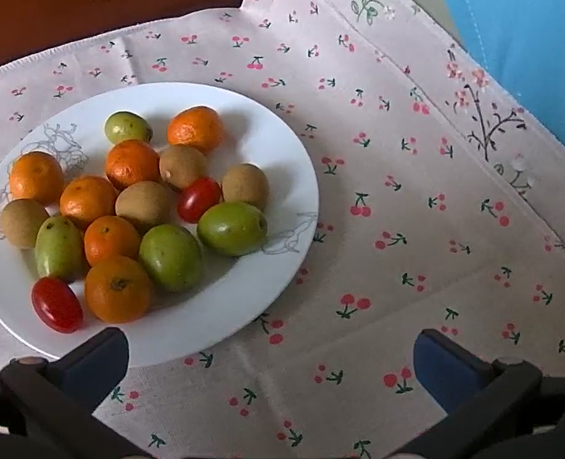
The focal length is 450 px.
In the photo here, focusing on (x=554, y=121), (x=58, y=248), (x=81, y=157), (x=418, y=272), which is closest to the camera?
(x=554, y=121)

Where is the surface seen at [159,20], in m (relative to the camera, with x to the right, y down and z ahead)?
(-0.108, -0.185, 0.368)

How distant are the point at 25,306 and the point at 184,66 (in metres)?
0.221

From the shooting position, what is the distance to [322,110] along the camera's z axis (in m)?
0.311

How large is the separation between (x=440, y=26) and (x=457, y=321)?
0.504 feet

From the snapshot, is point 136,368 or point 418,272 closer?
point 136,368

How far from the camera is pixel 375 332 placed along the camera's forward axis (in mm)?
212

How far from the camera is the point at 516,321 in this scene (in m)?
0.214

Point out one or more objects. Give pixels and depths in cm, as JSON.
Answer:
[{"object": "glossy round white plate", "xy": [276, 180], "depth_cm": 25.8}, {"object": "woven cherry-print cloth", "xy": [431, 242], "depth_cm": 24.5}]

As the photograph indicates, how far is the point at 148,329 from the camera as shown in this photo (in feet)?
0.663

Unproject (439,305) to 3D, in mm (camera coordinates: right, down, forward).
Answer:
(79, 38, 219)

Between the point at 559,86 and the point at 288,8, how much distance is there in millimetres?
243

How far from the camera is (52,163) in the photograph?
0.778 ft

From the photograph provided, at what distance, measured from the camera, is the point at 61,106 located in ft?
1.011

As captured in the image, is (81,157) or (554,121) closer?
(554,121)

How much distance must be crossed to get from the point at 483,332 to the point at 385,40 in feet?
0.592

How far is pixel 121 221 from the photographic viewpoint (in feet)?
0.714

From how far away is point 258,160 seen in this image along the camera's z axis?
26.9 cm
